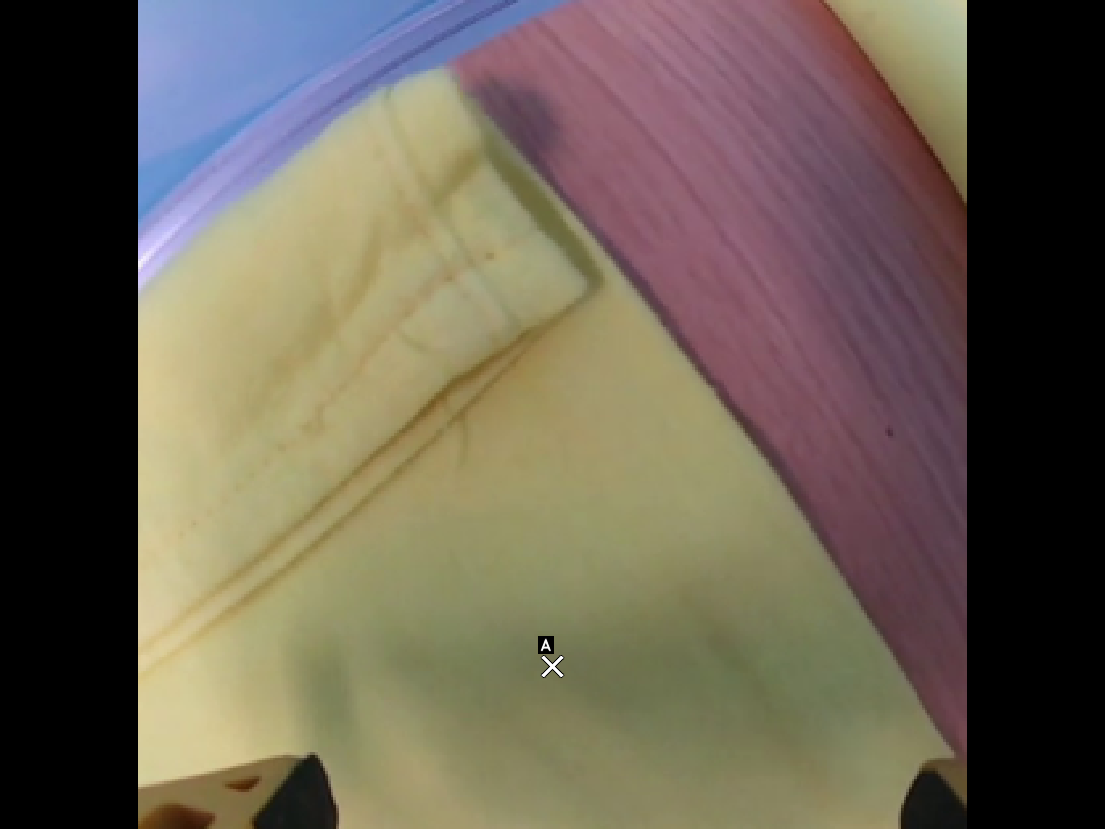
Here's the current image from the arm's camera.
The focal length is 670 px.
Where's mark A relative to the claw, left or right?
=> left
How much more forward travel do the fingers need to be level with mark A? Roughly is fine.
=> 3cm
